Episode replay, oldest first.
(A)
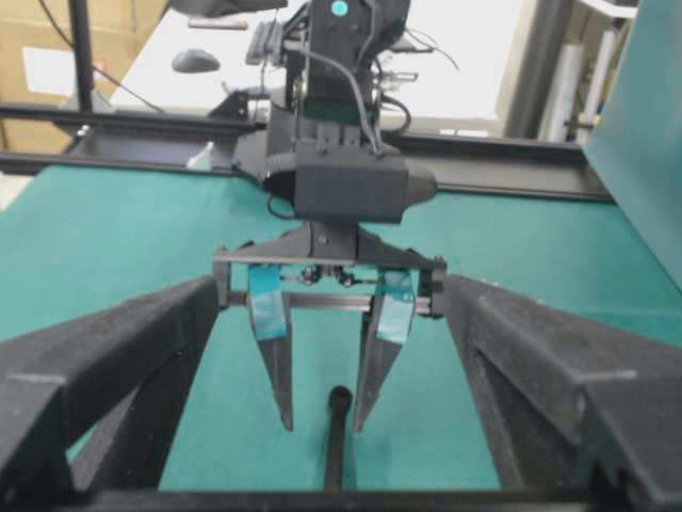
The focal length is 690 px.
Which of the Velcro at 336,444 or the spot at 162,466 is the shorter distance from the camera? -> Should be the spot at 162,466.
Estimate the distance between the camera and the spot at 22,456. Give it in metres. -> The camera is 0.077 m from the spot at 22,456.
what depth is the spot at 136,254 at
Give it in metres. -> I'd estimate 0.696 m.
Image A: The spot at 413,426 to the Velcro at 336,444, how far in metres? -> I'd say 0.063 m.
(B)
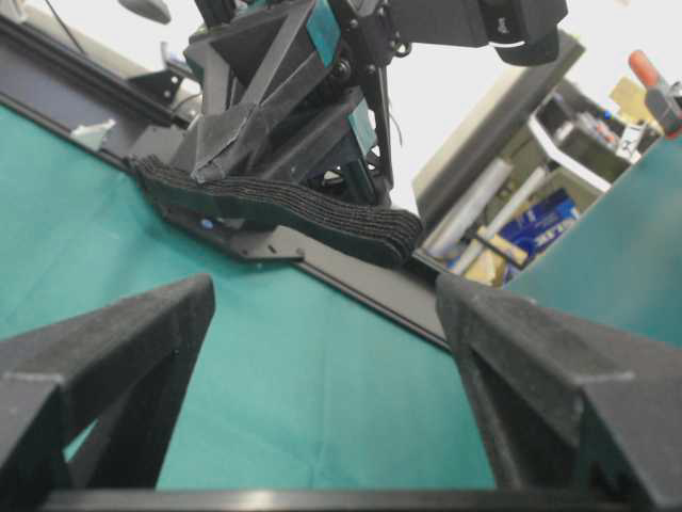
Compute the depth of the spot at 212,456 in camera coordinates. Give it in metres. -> Its depth is about 0.491 m.
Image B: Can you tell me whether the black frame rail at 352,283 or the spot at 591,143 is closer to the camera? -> The black frame rail at 352,283 is closest.
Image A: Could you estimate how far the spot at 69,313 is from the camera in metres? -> Roughly 0.604 m from the viewpoint.
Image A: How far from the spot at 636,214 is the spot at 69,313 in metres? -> I'd say 0.636 m.
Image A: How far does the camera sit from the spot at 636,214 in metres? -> Somewhere near 0.820 m.
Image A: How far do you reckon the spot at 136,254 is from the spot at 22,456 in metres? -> Roughly 0.640 m.
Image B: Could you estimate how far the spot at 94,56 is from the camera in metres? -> It's about 1.025 m away.
